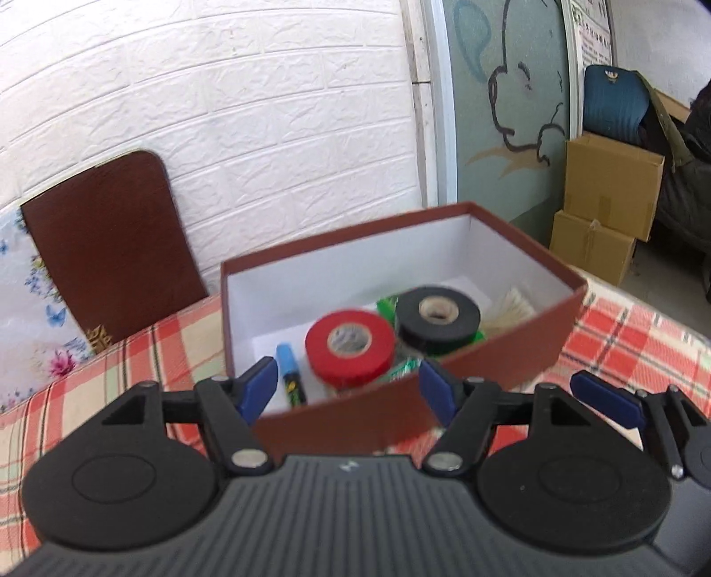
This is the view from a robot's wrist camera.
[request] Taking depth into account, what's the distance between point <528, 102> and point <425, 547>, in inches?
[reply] 42.0 inches
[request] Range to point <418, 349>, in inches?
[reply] 10.0 inches
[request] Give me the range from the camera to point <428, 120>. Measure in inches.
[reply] 23.2 inches
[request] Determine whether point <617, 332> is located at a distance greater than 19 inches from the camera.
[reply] no
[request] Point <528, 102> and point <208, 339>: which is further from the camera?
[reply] point <528, 102>
